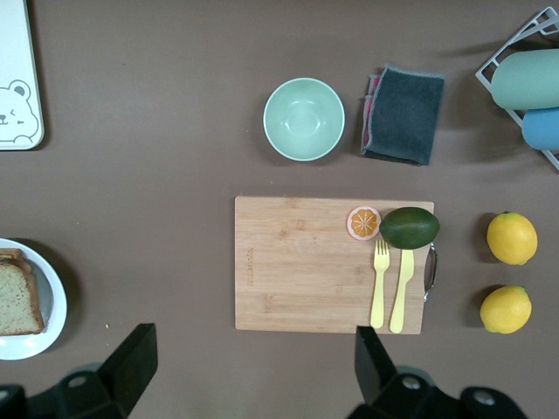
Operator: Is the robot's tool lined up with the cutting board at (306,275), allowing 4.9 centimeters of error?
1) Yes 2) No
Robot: 2)
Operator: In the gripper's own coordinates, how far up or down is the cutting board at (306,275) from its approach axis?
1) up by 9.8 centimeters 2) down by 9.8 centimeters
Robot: 2)
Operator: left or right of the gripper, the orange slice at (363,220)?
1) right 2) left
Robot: 1)
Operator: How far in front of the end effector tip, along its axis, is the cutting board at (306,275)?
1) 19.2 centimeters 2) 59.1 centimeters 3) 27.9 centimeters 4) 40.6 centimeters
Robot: 4)
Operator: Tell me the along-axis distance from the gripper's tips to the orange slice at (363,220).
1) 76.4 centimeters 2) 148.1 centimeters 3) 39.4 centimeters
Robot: 3)
